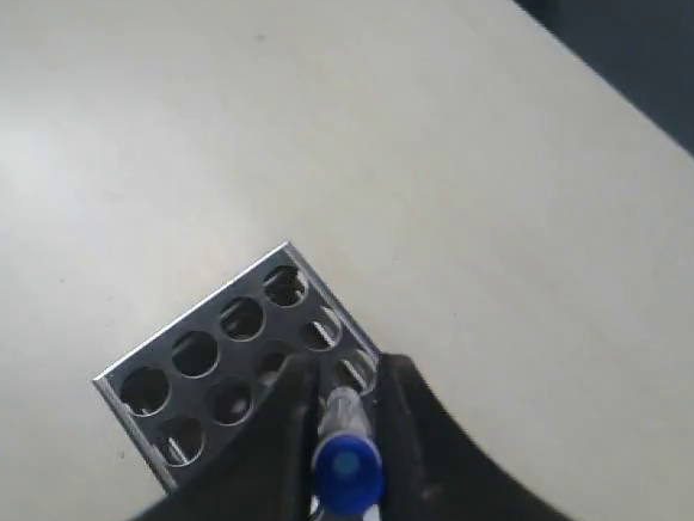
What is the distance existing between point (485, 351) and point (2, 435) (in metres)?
0.28

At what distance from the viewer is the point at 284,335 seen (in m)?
0.28

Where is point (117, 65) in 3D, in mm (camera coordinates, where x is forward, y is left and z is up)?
(422, 164, 140)

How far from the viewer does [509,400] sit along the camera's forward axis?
14.32 inches

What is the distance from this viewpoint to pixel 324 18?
45.3 cm

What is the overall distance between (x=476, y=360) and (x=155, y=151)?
0.828 feet

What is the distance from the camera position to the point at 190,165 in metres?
0.40

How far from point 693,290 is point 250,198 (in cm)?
30.4

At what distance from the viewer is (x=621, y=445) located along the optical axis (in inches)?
14.22

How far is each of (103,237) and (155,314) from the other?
0.206 feet

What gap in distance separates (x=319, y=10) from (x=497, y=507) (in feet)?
1.47

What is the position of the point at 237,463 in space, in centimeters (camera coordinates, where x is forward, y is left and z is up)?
(7.8, 1.4, -2.6)

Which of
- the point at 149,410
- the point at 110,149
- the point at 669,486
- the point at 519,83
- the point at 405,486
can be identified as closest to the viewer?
the point at 405,486

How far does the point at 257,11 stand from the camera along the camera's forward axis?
1.476 feet

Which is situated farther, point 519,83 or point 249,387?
point 519,83

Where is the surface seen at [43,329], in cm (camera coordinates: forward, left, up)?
(35.2, 17.8, -4.0)

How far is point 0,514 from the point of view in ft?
1.04

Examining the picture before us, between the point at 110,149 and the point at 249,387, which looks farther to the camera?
the point at 110,149

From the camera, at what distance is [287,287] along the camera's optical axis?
29.1cm

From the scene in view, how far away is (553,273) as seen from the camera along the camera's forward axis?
395 mm

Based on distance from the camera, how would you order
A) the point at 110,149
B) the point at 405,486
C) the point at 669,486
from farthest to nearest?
the point at 110,149, the point at 669,486, the point at 405,486

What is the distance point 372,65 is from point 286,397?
0.39m

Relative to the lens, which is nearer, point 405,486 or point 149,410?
point 405,486
